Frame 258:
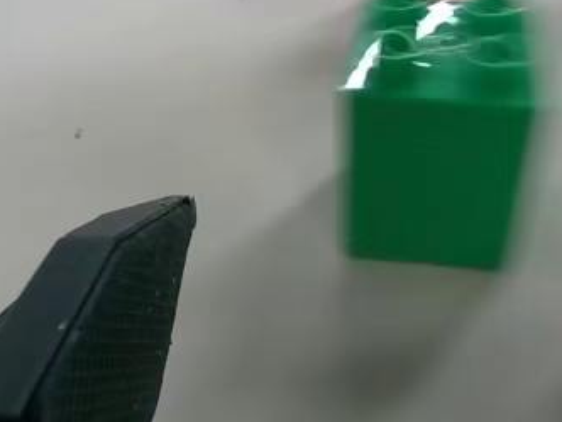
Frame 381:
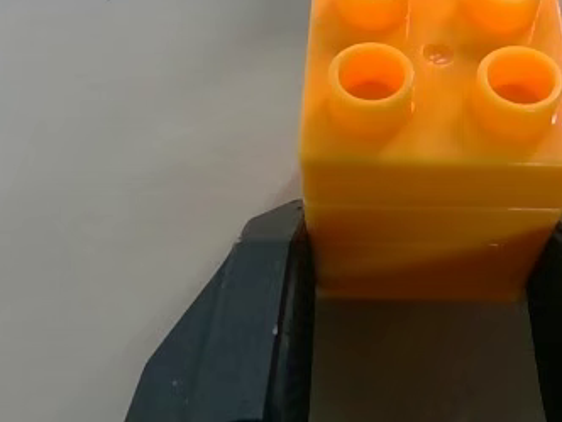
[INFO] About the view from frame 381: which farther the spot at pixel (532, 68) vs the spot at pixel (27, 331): the spot at pixel (27, 331)
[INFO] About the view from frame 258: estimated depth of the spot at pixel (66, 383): 6cm
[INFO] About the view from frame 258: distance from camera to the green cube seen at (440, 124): 11cm
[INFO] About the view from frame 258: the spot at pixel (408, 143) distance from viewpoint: 11cm
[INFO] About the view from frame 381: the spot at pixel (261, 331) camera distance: 7cm
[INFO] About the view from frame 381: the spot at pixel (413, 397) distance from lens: 9cm
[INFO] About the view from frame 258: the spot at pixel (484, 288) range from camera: 12cm
